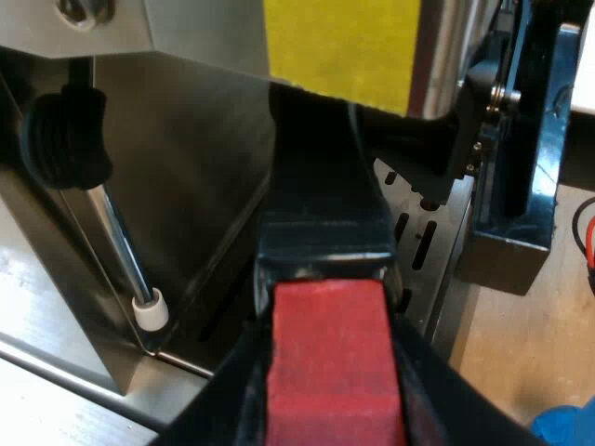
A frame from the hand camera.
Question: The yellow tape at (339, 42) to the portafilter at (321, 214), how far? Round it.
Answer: Approximately 0.03 metres

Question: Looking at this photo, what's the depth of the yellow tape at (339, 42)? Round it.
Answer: Approximately 0.09 metres

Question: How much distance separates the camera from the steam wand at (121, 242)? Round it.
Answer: Approximately 0.20 metres

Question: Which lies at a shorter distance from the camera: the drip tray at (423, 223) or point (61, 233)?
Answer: Point (61, 233)

